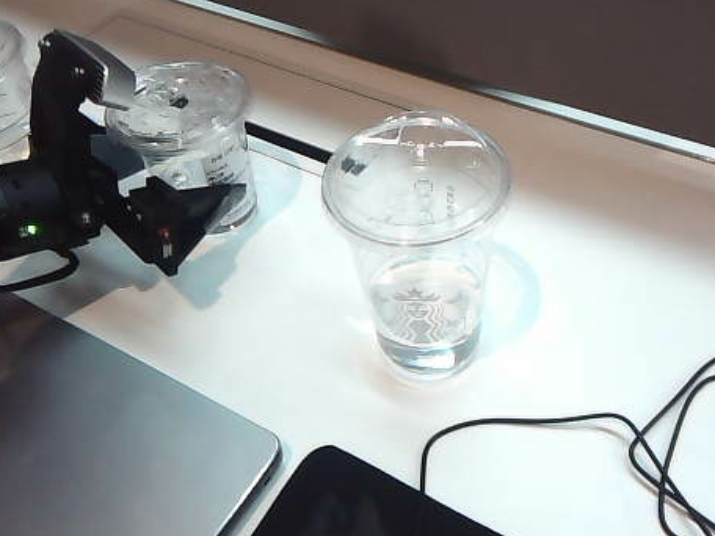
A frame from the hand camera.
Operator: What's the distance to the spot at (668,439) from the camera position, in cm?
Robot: Estimated at 39.7 cm.
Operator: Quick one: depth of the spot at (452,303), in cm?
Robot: About 38.0 cm.
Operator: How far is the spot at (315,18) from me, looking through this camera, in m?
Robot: The depth is 0.671 m.
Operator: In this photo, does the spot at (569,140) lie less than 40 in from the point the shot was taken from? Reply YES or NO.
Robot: YES.
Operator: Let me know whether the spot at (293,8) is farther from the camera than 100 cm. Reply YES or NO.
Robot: NO.
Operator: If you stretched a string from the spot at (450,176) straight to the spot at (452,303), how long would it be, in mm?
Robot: That's roughly 71 mm.
